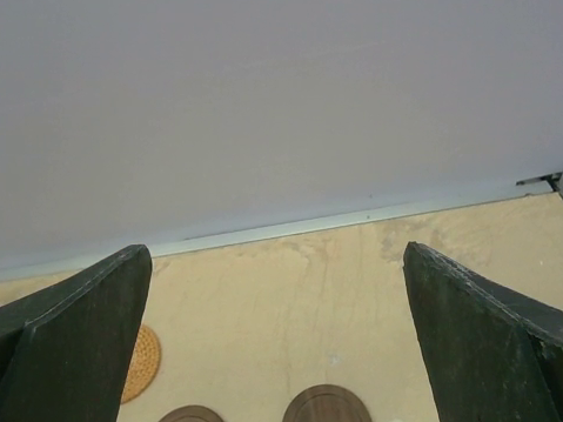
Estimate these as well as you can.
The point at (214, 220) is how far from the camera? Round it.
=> The estimated depth of the point at (214, 220) from the camera is 65 centimetres.
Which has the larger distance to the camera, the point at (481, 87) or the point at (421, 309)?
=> Between the point at (421, 309) and the point at (481, 87), the one that lies farther from the camera is the point at (481, 87).
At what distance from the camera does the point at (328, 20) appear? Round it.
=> The depth of the point at (328, 20) is 45 centimetres.
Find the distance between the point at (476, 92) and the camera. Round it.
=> The camera sees the point at (476, 92) at a depth of 53 centimetres.
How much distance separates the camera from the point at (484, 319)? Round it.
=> Along the camera's viewing axis, the point at (484, 319) is 9 centimetres out.
